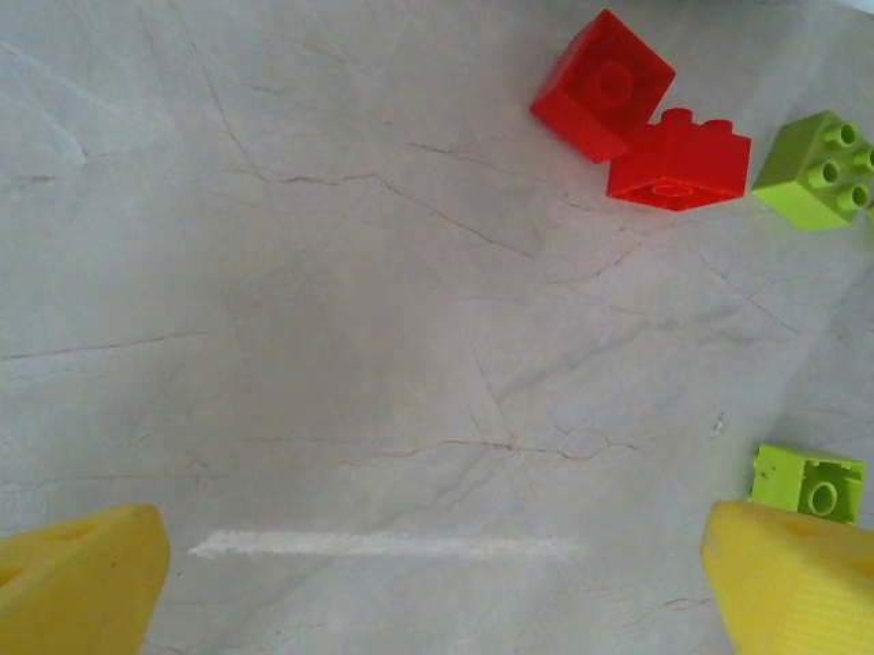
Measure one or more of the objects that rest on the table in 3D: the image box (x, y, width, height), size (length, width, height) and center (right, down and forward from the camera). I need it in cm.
1. red toy brick: [606, 108, 145, 104], [3.3, 2.5, 3.2], [7.9, -5.5, 18.3] cm
2. red toy brick: [531, 11, 145, 153], [3.4, 3.3, 2.4], [5.1, -7.7, 17.7] cm

